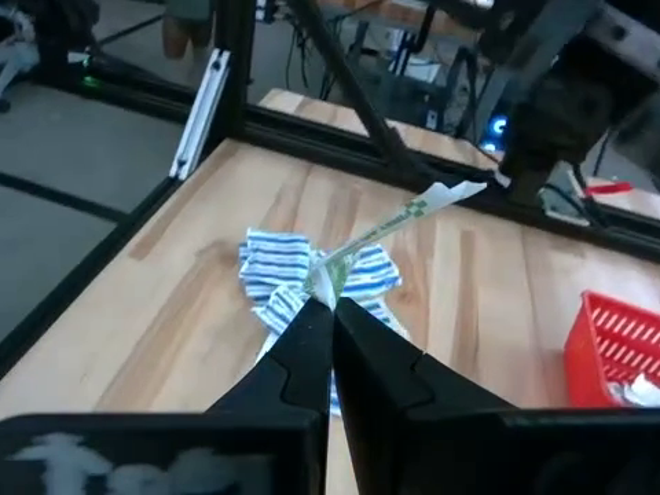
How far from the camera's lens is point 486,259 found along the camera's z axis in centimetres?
48.2

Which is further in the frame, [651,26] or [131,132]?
[131,132]

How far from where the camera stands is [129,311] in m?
0.335

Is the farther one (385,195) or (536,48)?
(385,195)

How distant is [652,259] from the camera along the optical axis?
1.778 ft

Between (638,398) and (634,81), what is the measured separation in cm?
28.2

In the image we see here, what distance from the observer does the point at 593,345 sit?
1.117 feet

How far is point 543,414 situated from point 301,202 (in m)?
0.459

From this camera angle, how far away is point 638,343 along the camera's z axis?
0.393 m

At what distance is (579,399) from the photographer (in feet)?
1.135

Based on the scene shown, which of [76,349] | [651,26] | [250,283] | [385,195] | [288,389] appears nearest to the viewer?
[288,389]

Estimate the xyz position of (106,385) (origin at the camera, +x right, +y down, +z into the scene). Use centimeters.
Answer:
(-14.9, 9.2, 28.7)

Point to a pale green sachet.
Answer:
[389, 226]

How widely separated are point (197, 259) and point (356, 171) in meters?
0.245

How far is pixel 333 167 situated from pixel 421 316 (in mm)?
239

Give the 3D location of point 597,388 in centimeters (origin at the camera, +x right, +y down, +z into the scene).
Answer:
(18.1, 9.6, 31.6)

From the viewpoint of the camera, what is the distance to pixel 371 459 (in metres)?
0.075

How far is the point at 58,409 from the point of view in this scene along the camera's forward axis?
10.58 inches
